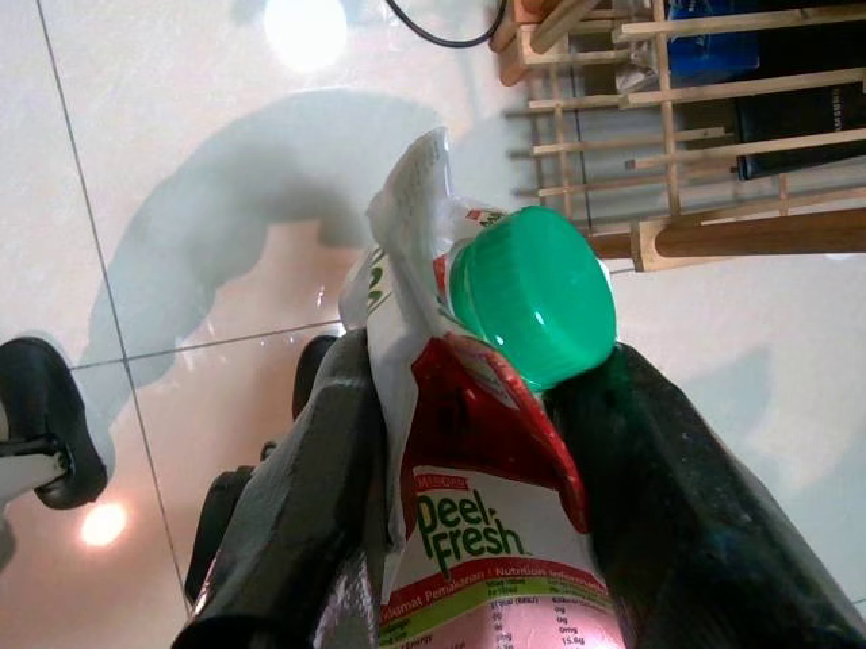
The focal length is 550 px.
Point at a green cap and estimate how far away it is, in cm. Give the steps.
Position in the image: (531, 290)
Edge pixels: (478, 235), (603, 360)
Size in pixels = √((603 - 478)² + (360 - 235)²) = 177 px
Actual size ≈ 2.4 cm
Depth = focal length · actual size / size in pixels = 550 · 2.4 / 177 = 7.5 cm
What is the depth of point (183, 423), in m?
0.634
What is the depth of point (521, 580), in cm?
8.8
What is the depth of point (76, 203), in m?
0.585
